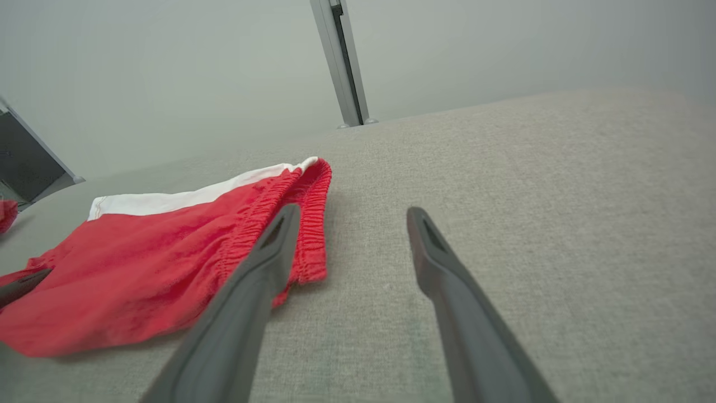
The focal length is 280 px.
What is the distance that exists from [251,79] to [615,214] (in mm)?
684

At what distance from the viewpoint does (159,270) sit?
189 mm

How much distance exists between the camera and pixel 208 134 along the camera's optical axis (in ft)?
2.420

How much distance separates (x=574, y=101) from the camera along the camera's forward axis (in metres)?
0.301

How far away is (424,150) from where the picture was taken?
0.276 metres

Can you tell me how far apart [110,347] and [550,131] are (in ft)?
1.309

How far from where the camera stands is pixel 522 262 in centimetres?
16.0

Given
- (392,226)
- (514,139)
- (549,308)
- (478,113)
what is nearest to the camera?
(549,308)

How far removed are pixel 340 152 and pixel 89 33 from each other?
0.748 m

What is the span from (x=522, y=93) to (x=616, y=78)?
18.3 cm

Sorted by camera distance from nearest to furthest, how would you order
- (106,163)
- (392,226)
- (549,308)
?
1. (549,308)
2. (392,226)
3. (106,163)

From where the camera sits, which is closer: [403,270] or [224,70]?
[403,270]

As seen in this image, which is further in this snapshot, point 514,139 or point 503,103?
point 503,103

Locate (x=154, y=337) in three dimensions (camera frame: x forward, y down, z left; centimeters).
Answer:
(18.1, 9.5, 13.7)

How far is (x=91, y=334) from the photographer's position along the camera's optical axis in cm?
16.9

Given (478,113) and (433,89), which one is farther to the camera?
(433,89)

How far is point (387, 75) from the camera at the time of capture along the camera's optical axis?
608 mm

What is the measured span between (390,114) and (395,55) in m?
0.129

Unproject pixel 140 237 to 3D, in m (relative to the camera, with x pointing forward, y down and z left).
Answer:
(0.222, 0.033, 0.178)

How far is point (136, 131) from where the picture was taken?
762mm

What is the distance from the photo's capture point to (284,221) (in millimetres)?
95

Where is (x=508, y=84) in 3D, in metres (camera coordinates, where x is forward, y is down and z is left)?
(0.583, -0.244, -0.328)
